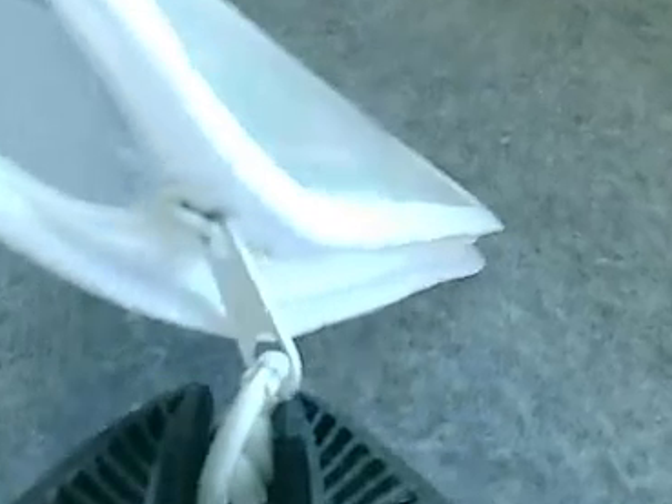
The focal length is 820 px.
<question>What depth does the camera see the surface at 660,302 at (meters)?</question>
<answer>0.292 m</answer>
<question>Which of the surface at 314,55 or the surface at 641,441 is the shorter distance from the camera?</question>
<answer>the surface at 641,441</answer>
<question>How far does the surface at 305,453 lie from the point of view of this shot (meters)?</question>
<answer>0.111 m</answer>
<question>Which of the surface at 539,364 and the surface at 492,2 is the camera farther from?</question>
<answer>the surface at 492,2</answer>
